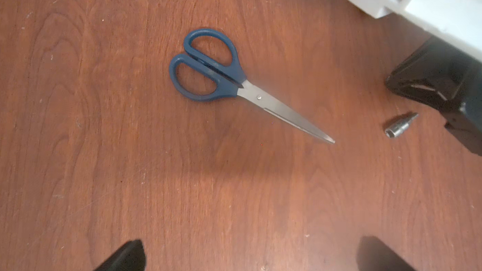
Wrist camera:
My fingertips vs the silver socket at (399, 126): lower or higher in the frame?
The fingertips are lower in the frame.

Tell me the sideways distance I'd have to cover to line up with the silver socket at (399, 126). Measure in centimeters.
Around 13.5 centimeters right.

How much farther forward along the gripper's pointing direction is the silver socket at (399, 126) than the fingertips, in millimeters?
122 millimeters ahead.

